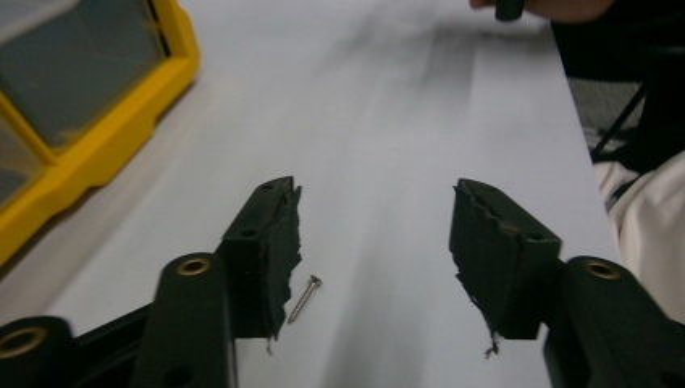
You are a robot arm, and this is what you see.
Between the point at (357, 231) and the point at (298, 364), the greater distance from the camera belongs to the point at (357, 231).
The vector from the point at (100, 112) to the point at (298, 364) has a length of 19 cm.
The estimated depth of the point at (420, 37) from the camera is 34 cm.
